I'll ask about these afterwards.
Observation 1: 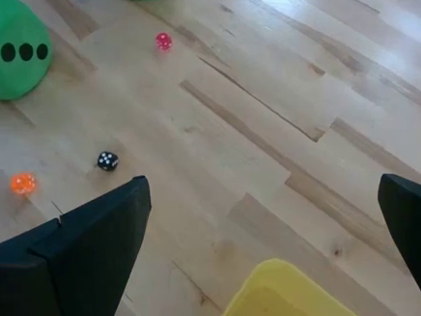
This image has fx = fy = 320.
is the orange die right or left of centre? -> left
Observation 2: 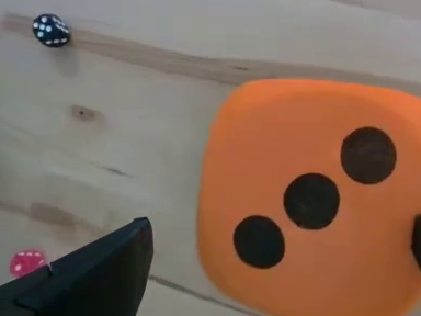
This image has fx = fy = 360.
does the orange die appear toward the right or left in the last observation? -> right
